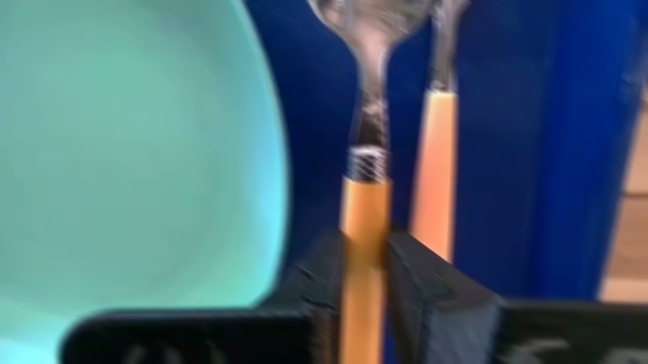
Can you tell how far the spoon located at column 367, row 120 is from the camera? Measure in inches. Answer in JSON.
{"answer_in": 3.8}
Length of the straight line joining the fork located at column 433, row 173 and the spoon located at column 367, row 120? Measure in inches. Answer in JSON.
{"answer_in": 2.2}
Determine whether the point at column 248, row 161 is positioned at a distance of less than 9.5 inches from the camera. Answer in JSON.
{"answer": true}
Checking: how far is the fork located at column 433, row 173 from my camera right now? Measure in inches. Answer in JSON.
{"answer_in": 5.5}
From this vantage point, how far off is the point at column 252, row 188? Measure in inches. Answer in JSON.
{"answer_in": 5.7}
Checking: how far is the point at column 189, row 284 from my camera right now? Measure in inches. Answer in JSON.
{"answer_in": 6.6}
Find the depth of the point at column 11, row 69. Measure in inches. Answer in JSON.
{"answer_in": 5.7}
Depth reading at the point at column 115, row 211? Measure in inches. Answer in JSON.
{"answer_in": 6.5}
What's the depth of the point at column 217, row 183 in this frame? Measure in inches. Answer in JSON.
{"answer_in": 6.0}
